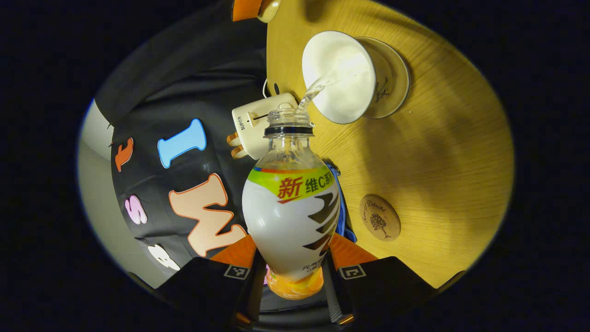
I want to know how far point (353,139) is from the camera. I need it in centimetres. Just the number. 19.8
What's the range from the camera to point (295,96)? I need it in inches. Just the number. 13.6
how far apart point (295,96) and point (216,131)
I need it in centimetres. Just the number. 42.3
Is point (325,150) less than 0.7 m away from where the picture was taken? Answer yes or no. Yes
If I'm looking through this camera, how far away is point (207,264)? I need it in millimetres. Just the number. 61
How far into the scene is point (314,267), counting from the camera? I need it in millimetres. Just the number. 88
